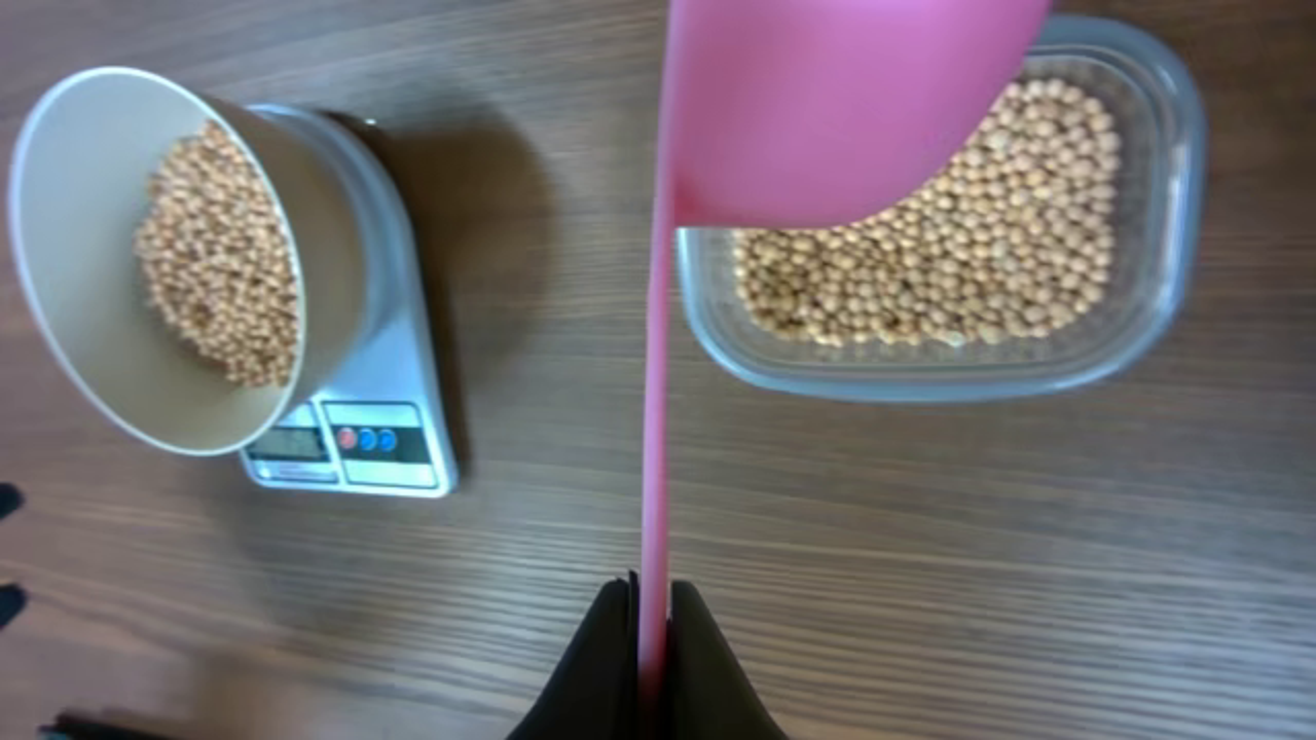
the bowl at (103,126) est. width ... 16.4 centimeters
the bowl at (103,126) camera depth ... 29.9 centimeters
